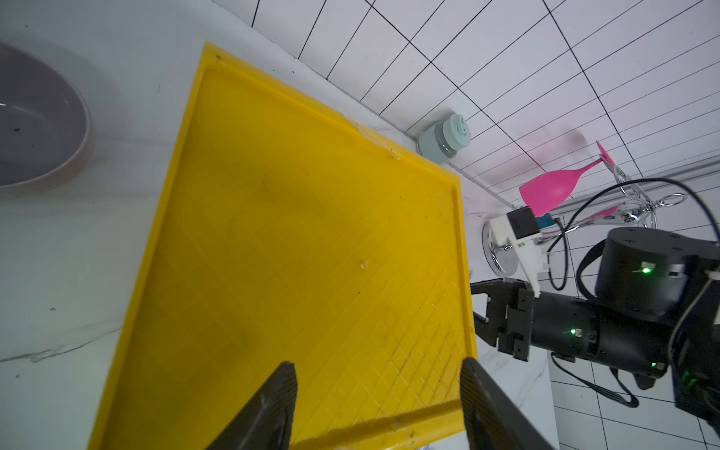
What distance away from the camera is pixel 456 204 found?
0.221m

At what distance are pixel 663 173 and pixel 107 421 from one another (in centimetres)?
103.0

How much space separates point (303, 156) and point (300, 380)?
107 mm

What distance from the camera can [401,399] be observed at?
0.477 feet

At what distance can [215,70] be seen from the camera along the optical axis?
0.122m

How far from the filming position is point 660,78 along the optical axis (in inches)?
17.24

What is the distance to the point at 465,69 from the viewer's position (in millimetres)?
451

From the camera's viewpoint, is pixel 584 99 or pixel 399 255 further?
pixel 584 99

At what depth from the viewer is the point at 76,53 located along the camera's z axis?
0.260 meters

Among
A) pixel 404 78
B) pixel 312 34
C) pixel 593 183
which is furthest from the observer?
pixel 593 183

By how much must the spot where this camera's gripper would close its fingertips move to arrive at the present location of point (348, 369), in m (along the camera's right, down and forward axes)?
(-0.013, 0.019, 0.035)

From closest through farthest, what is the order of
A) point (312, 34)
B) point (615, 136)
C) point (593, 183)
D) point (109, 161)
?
point (109, 161), point (312, 34), point (615, 136), point (593, 183)

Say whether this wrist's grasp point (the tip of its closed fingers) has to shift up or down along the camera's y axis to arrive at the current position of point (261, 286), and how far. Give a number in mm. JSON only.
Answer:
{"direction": "up", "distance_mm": 25}

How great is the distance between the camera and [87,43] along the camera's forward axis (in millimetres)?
267

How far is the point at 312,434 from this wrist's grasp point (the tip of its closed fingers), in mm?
49

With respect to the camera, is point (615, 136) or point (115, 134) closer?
point (115, 134)

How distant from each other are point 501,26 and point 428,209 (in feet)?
1.202

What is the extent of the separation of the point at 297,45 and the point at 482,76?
0.331m

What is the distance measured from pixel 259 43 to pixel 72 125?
27.0 centimetres

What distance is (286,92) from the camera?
0.462ft

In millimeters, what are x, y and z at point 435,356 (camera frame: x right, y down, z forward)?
(42, 82, 169)

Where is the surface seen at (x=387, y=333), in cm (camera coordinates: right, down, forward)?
(0.9, 6.0, 15.1)

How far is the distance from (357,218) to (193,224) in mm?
84

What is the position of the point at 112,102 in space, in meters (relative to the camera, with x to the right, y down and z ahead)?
(-0.277, -0.123, 0.268)

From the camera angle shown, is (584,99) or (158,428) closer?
(158,428)

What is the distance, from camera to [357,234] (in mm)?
154

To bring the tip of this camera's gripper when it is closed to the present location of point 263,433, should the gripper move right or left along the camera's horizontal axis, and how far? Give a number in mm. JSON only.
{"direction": "left", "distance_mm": 31}
